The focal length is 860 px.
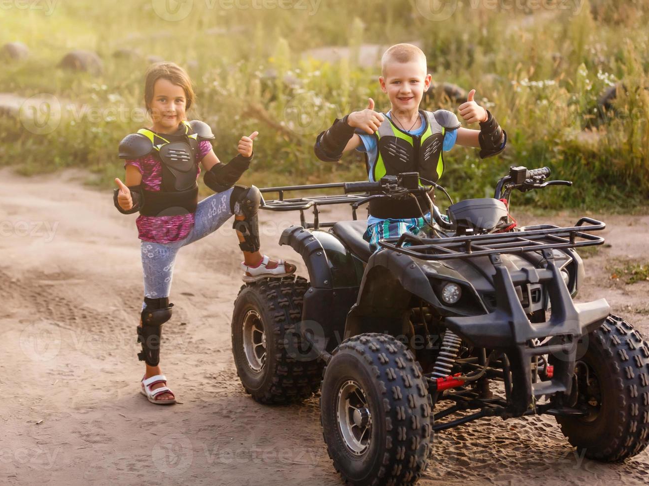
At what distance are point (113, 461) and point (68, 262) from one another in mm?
3180

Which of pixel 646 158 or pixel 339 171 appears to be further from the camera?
pixel 339 171

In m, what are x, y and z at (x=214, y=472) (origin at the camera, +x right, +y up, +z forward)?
(-0.48, -1.00, 3.73)

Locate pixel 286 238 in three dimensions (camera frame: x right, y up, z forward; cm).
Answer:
(-20, 2, 452)

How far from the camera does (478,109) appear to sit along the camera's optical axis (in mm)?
3868

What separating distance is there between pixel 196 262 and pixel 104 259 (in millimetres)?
729

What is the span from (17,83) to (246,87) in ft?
14.0

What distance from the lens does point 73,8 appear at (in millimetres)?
18230

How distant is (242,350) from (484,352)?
1643 millimetres

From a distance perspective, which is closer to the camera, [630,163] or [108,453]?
[108,453]

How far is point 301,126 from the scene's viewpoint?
381 inches

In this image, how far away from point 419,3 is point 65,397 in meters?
12.1

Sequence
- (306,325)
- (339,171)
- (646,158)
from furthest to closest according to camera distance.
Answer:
(339,171) → (646,158) → (306,325)

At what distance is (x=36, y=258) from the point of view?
22.2ft

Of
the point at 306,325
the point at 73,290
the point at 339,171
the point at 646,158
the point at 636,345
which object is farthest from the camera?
the point at 339,171

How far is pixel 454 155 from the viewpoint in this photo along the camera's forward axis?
8776 mm

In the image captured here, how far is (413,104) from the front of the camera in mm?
3970

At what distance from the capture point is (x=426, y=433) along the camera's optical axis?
3232mm

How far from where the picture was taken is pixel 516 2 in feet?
47.3

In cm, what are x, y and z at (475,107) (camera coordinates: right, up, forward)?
(68, 61, 384)

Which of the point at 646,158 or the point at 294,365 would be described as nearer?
the point at 294,365

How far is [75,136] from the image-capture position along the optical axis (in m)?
10.4

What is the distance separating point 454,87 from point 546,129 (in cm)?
197
